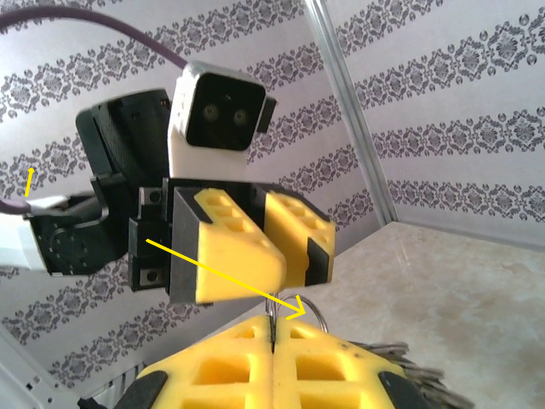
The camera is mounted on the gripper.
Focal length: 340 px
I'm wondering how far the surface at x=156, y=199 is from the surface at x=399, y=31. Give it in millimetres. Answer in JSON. {"result_mm": 659}
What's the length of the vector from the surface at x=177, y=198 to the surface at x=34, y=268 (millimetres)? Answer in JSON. {"result_mm": 205}
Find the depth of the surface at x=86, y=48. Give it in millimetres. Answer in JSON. {"result_mm": 653}
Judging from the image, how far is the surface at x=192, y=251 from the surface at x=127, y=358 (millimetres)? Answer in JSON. {"result_mm": 740}
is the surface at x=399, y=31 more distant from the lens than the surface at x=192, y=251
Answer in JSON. {"result": true}
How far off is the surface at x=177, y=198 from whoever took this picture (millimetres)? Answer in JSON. {"result_mm": 160}
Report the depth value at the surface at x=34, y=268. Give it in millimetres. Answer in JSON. {"result_mm": 281}
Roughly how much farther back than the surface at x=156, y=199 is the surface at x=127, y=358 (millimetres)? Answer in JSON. {"result_mm": 557}
